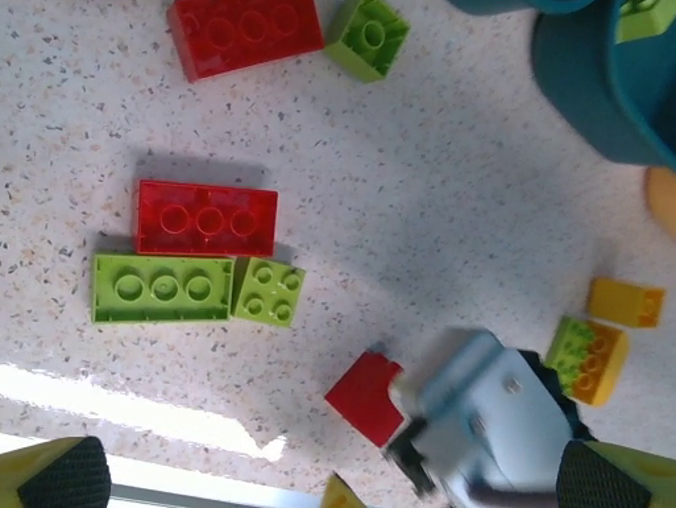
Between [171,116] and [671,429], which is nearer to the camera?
[171,116]

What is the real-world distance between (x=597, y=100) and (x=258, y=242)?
0.220 m

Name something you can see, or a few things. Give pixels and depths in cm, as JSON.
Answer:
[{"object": "red brick", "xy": [207, 217], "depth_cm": 23.4}, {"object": "small green brick", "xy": [269, 290], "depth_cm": 25.6}, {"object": "green square", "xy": [364, 33], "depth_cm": 25.7}, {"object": "long green brick", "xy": [161, 288], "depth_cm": 23.8}, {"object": "yellow brick", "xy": [623, 302], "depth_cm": 39.1}]

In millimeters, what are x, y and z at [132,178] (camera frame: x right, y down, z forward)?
(-94, -34, 234)

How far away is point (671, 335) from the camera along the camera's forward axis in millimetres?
492

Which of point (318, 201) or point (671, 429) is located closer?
point (318, 201)

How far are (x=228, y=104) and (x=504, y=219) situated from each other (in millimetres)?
203

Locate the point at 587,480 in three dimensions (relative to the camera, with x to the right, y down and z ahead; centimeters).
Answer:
(4.1, 3.7, 8.3)

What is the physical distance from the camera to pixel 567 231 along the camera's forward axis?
0.391 meters

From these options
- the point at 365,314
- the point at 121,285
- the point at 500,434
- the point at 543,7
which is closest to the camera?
the point at 500,434

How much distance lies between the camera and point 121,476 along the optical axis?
254 mm

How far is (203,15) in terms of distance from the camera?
217 mm

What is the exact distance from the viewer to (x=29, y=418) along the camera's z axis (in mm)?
228

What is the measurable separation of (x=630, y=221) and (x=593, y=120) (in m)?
0.135

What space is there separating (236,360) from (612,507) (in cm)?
22.1

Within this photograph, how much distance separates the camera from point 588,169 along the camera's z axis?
39.1 cm

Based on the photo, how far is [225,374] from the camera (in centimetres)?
27.2

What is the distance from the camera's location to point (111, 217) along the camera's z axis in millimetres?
232
